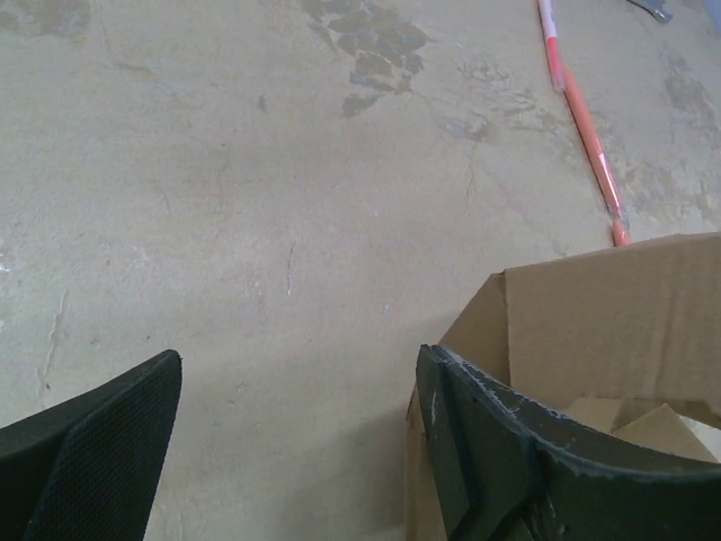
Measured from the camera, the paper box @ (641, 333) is thirteen centimetres away.
